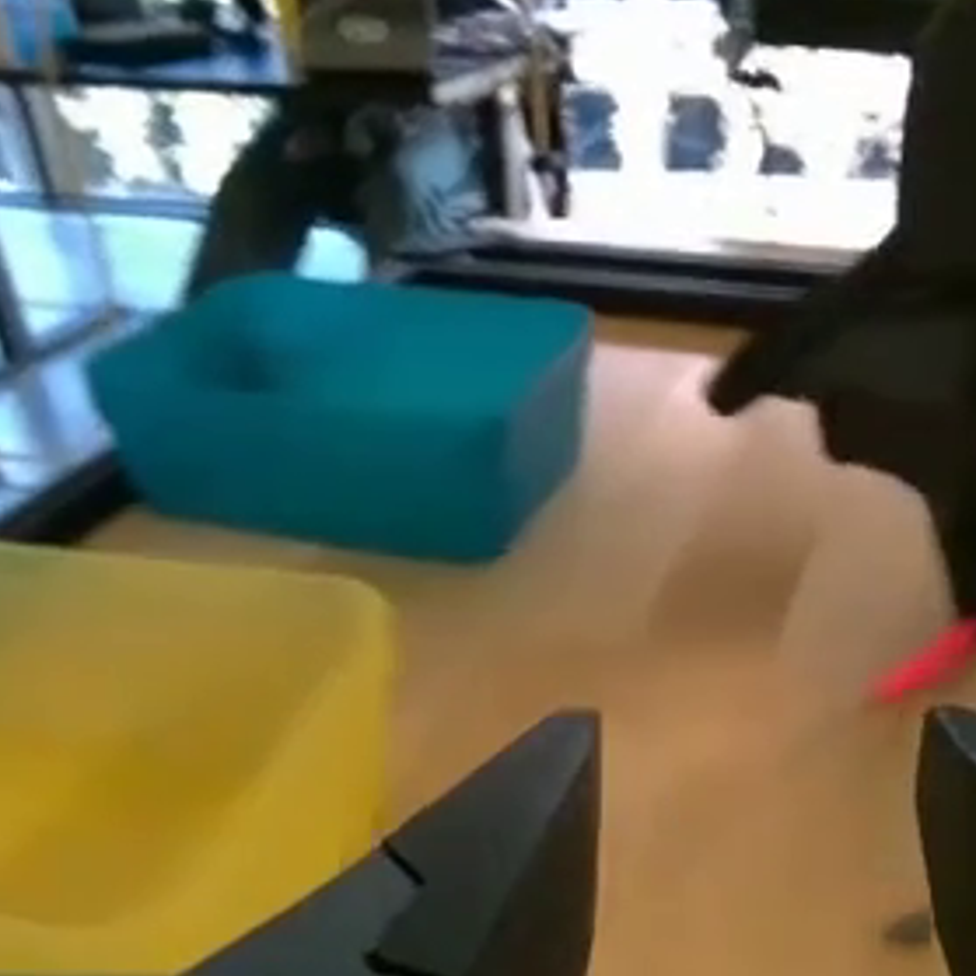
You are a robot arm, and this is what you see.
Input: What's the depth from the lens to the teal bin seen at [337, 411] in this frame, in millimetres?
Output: It's about 439 millimetres away.
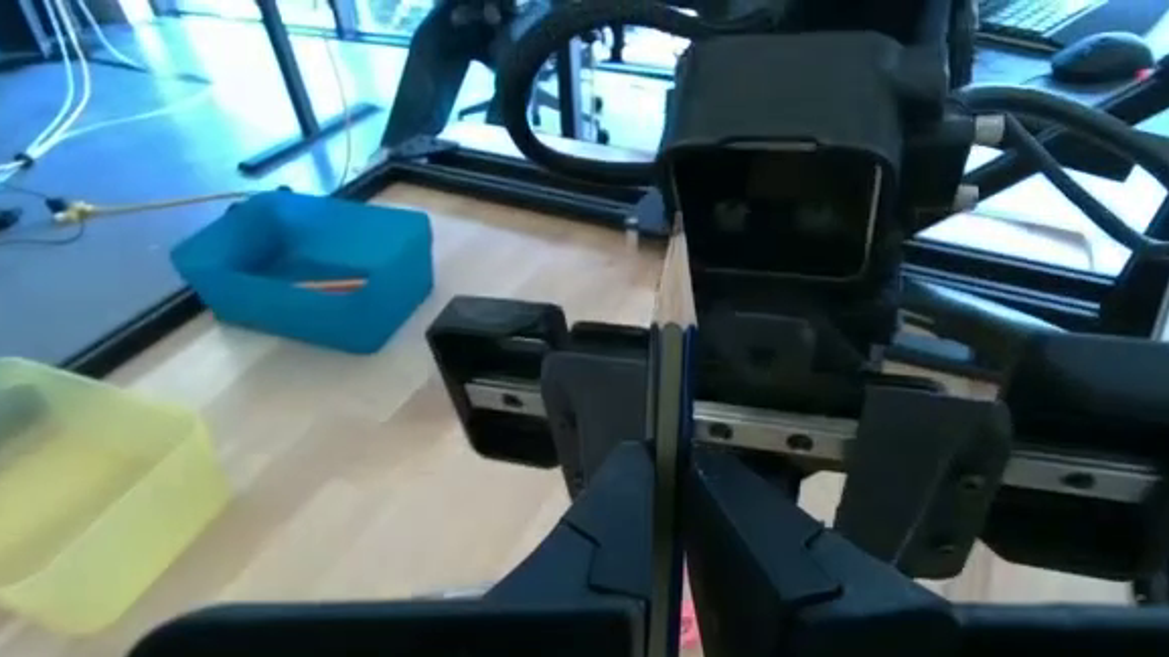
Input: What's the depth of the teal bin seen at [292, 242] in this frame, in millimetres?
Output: It's about 637 millimetres away.
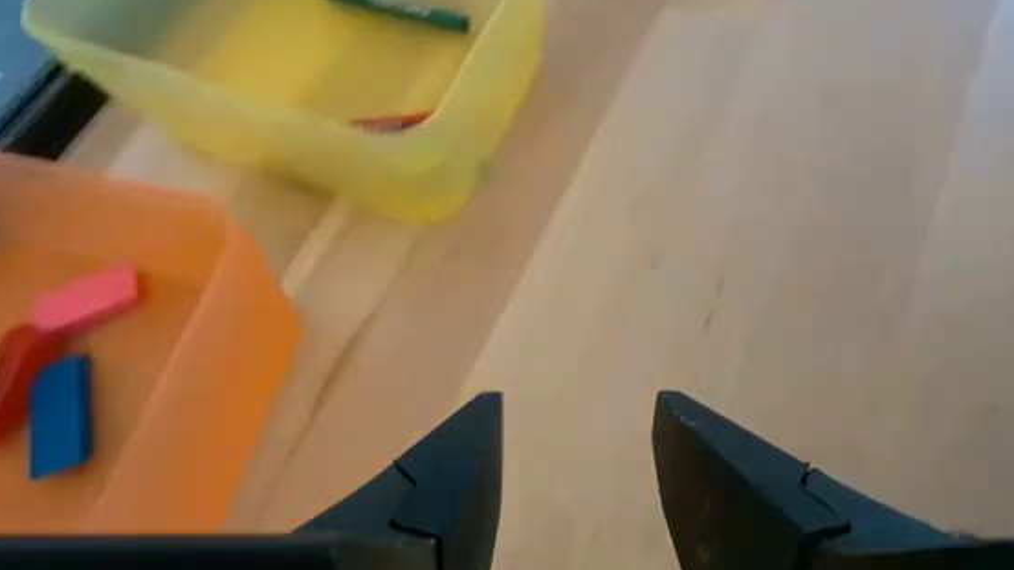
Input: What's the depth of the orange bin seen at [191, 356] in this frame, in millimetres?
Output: It's about 183 millimetres away.
